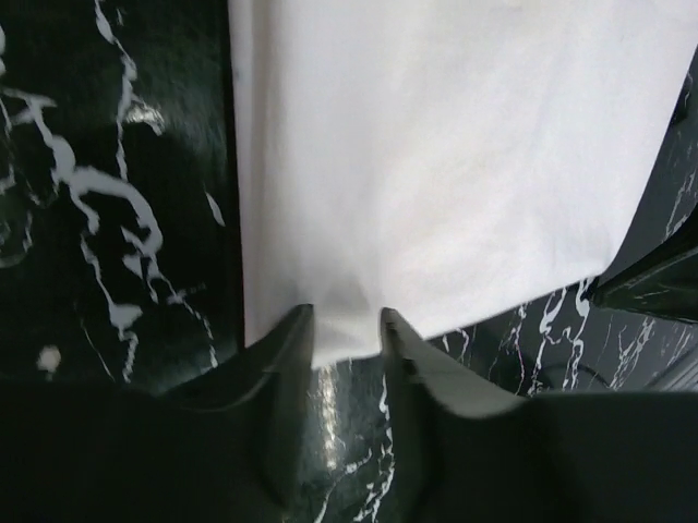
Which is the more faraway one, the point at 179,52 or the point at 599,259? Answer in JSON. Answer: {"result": "point at 599,259"}
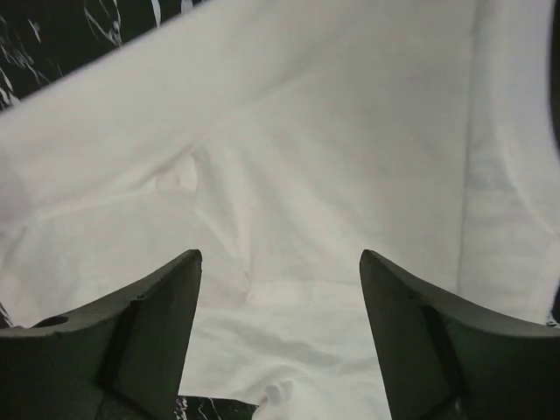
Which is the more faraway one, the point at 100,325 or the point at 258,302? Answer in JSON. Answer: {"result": "point at 258,302"}
